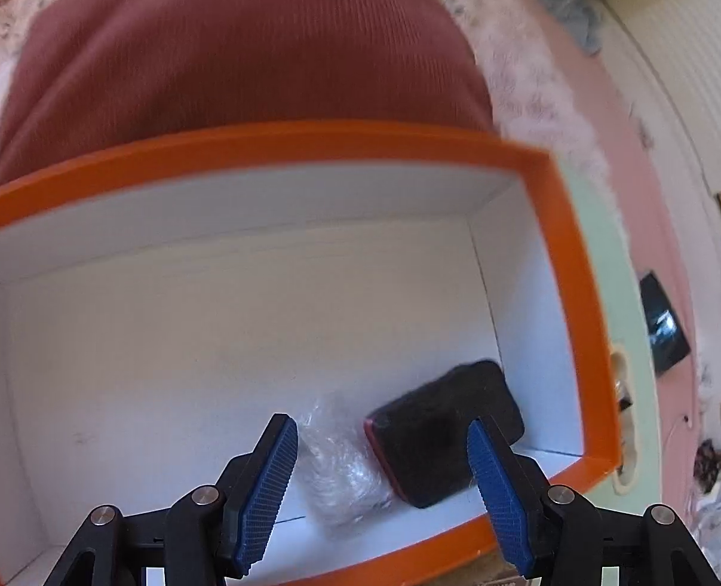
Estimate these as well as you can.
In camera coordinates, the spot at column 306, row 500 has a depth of 0.122 m.
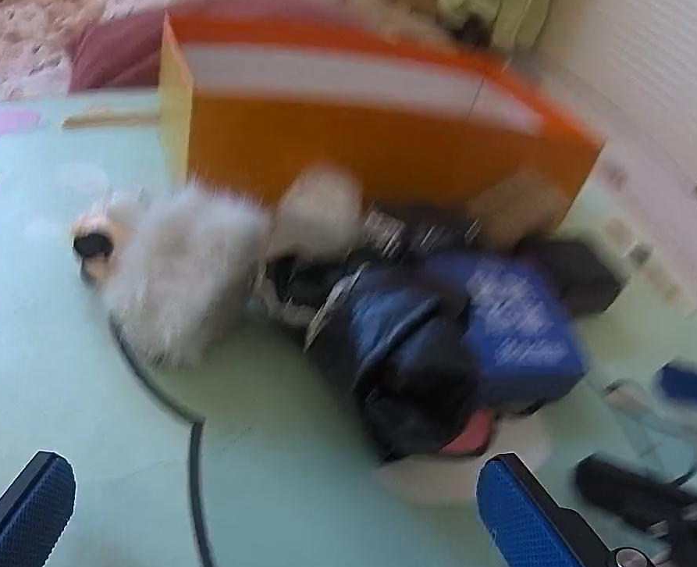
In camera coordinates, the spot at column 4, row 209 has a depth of 0.180 m.
